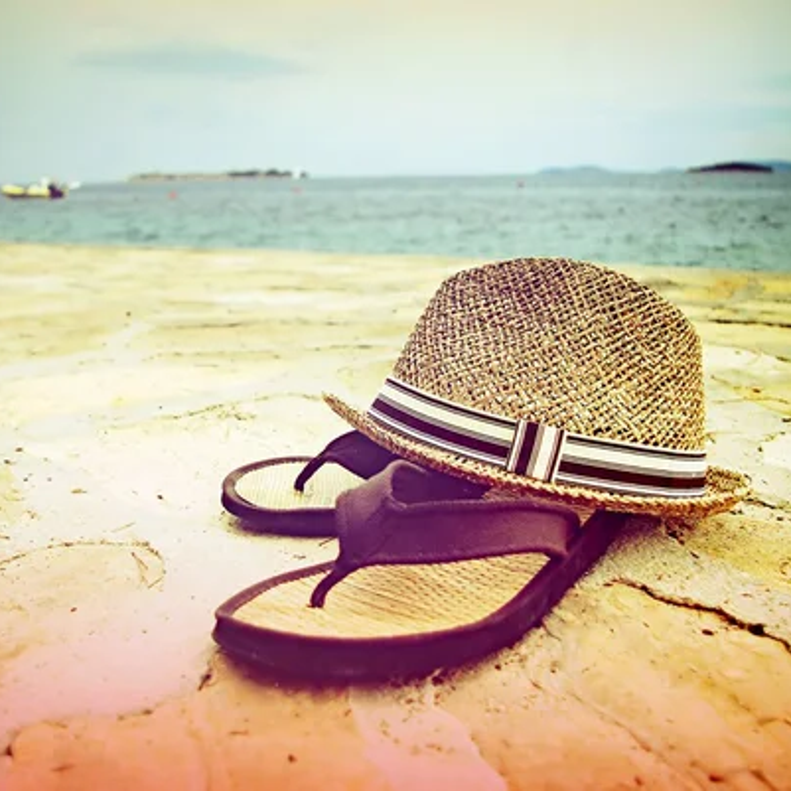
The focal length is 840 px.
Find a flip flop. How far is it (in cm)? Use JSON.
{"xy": [415, 582], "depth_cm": 46.0}
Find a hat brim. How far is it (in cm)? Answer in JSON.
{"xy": [537, 488], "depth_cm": 45.6}
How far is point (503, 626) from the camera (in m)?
0.410
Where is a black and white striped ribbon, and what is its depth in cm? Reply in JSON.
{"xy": [539, 448], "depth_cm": 46.5}
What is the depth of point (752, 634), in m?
0.433
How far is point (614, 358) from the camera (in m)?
0.488
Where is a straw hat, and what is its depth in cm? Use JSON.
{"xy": [553, 393], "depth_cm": 47.7}
